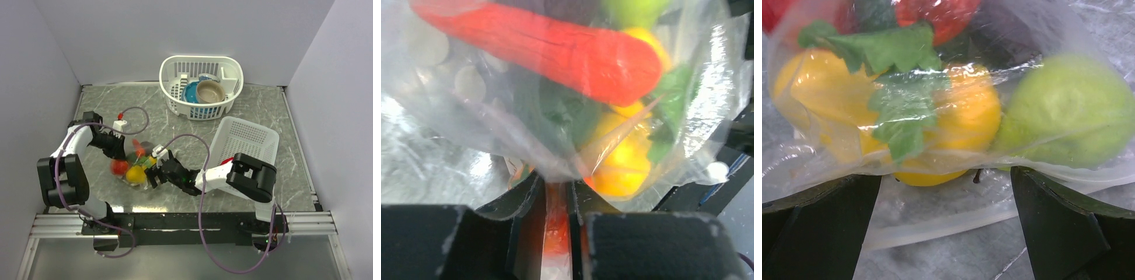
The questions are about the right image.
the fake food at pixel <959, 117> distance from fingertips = 0.04 m.
